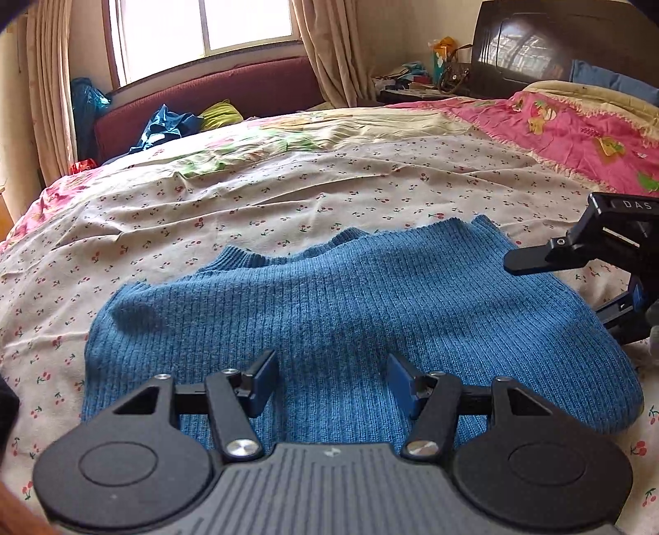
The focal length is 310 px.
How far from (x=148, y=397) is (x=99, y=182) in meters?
0.884

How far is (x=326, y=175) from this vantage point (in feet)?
1.398

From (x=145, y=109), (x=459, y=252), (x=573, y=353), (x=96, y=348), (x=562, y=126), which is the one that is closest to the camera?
(x=573, y=353)

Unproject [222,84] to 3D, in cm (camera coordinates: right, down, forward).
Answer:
(-71.3, -131.7, 159.7)

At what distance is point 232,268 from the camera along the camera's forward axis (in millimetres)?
246

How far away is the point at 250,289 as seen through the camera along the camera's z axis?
0.667 feet

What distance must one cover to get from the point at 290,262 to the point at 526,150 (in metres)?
0.589

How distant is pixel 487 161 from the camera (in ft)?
1.589

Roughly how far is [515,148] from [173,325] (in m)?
0.687

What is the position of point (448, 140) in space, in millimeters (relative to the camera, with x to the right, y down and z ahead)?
(244, -304, 557)

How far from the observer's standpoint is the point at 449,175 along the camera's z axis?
409mm

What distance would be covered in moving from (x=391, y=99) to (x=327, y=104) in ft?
1.533

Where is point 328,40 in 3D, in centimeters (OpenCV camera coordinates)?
(-2.2, -154.2, 147.2)

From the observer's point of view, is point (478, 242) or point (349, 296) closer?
point (349, 296)

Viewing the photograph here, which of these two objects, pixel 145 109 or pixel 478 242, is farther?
pixel 145 109

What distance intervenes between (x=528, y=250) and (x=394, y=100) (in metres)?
1.660

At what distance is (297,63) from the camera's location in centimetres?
163.1

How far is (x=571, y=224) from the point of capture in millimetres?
313

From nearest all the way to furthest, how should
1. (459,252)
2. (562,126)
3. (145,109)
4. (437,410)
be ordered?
(437,410)
(459,252)
(562,126)
(145,109)

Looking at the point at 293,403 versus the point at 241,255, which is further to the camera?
the point at 241,255

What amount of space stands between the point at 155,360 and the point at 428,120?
78.3 centimetres

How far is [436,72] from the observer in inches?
55.37

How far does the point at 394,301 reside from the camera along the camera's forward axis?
18.7 centimetres
